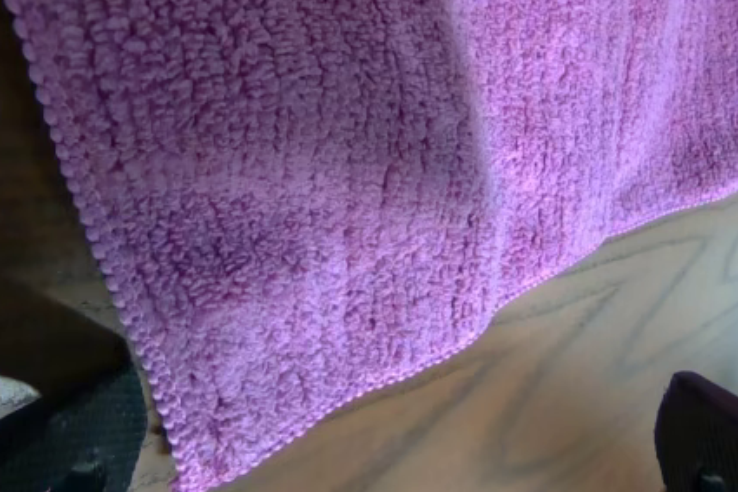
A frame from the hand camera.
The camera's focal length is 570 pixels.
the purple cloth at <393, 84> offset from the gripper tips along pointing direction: 4 cm.
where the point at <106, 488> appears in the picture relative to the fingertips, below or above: Below.
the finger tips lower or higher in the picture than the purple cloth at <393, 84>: Lower.
